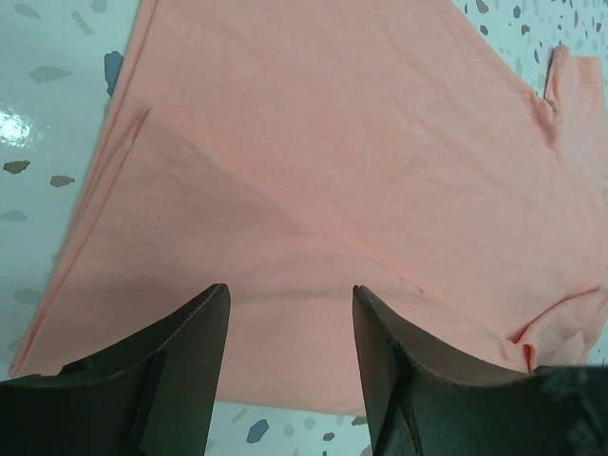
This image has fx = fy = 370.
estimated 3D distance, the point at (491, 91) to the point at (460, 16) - 8 centimeters.
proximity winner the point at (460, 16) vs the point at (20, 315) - The point at (20, 315).
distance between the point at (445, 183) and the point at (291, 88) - 16 centimeters.
